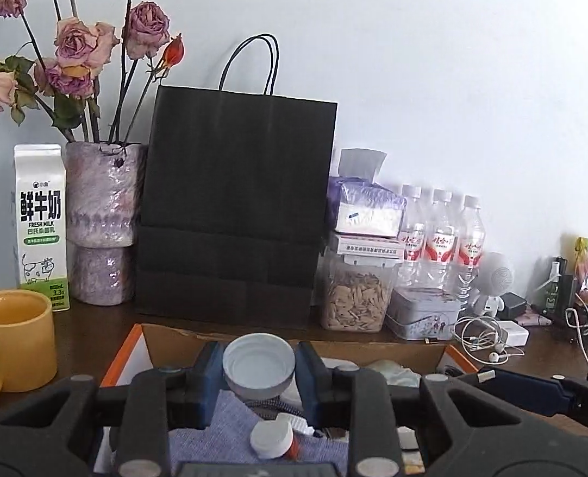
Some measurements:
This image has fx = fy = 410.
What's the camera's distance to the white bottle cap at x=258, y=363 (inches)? Depth: 5.4 in.
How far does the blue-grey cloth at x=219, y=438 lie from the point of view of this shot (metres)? Looks like 0.237 m.
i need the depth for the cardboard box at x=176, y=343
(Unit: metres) 0.374 m or so.
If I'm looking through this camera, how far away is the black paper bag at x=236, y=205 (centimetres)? I'd say 55.4 cm.
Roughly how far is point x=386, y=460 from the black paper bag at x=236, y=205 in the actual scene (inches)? About 20.0 in apart.
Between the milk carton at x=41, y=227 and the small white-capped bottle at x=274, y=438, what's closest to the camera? Pretty sure it's the small white-capped bottle.
